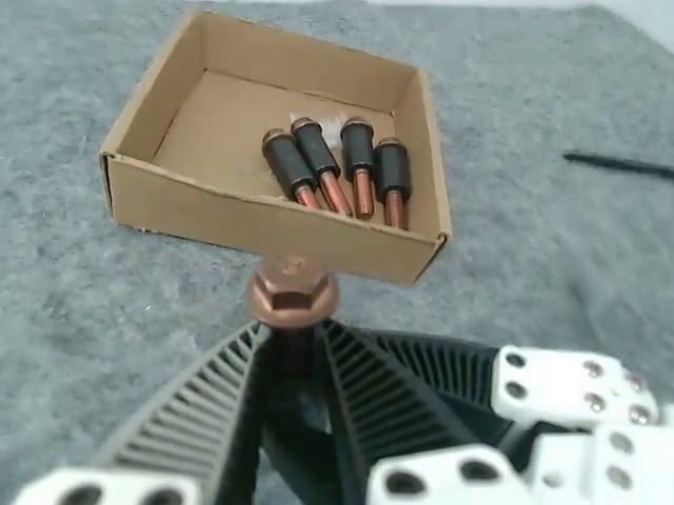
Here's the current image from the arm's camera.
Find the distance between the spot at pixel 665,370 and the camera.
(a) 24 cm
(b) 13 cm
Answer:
a
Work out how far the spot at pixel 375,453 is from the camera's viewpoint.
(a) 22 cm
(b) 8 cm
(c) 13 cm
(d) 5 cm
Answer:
b
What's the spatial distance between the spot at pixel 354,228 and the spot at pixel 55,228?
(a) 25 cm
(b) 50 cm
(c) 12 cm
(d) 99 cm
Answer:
c
